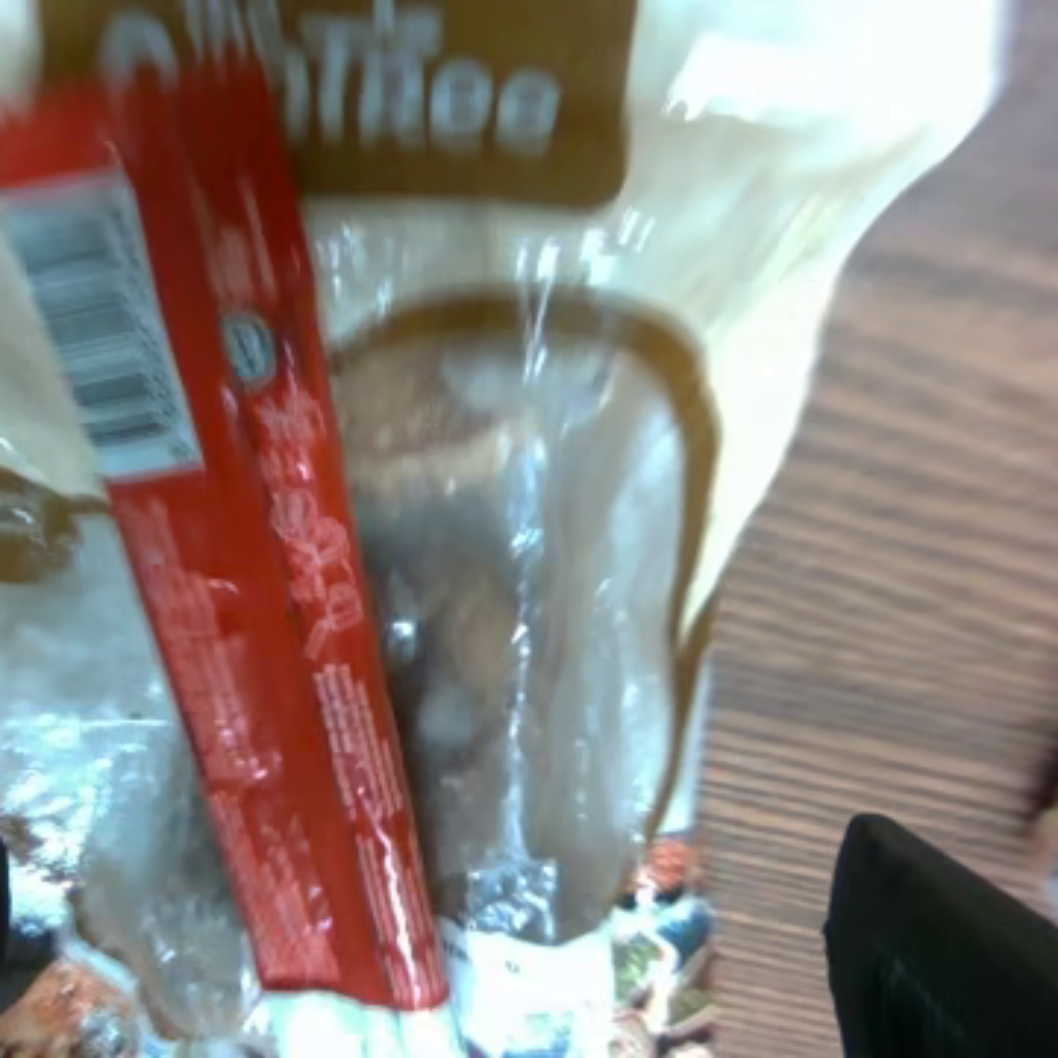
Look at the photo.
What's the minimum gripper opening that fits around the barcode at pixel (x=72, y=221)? About 1.3 centimetres.
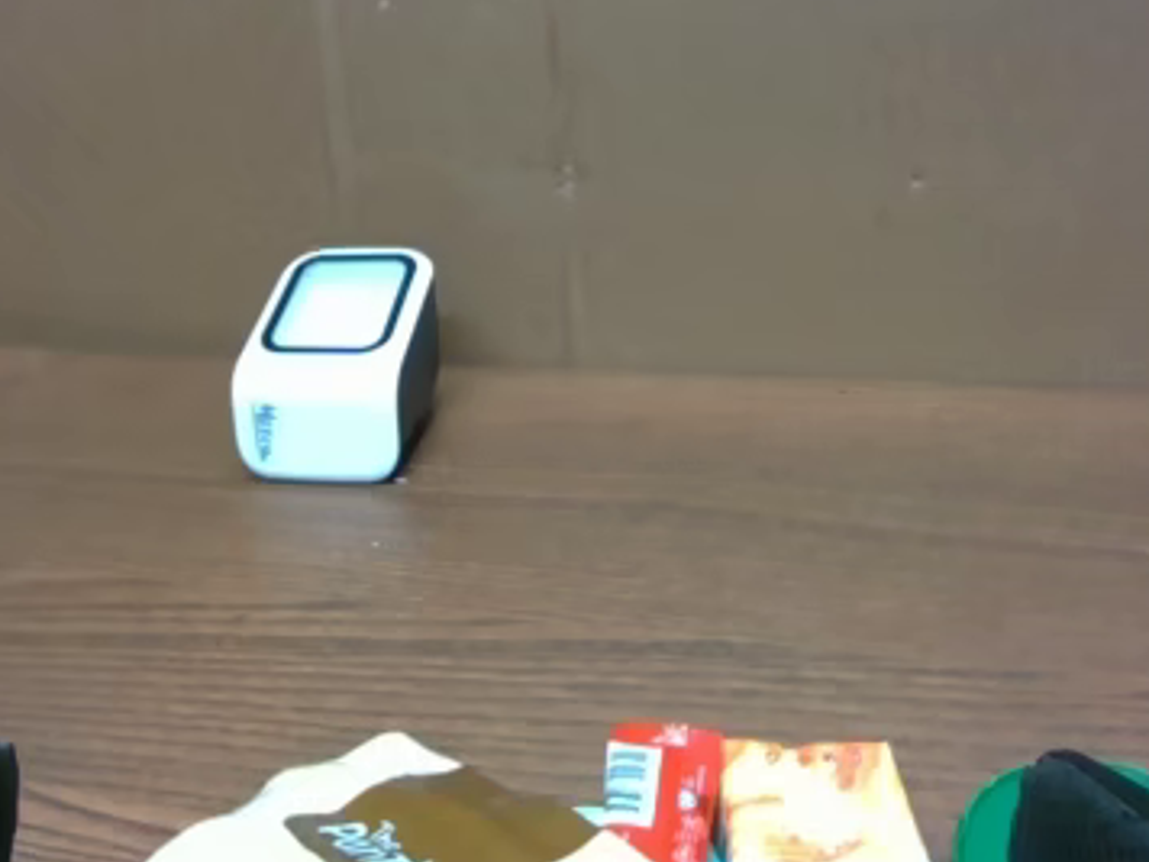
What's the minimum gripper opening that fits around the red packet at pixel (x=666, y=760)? About 3.0 centimetres.
